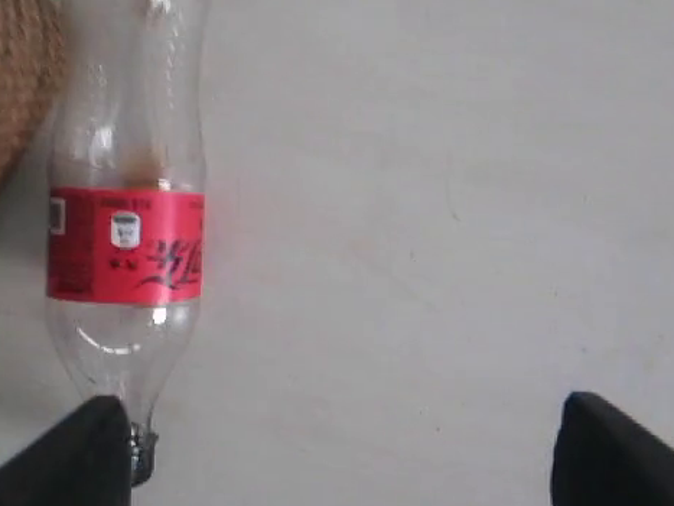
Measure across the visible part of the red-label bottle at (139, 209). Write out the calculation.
Real span ≈ 5.9 cm
Edge pixels: (50, 207), (203, 211)
Span in the image = √((203 − 50)² + (211 − 207)²) = 153 px
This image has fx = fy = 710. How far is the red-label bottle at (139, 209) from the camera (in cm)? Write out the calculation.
Depth = focal length × real span ÷ span in the image = 710 × 5.9 ÷ 153 = 27.4 cm
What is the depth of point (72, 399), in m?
0.336
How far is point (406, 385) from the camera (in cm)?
33.9
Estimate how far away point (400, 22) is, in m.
0.332
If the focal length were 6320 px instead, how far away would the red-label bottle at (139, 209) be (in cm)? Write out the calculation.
Depth = focal length × real span ÷ span in the image = 6320 × 5.9 ÷ 153 = 243.7 cm
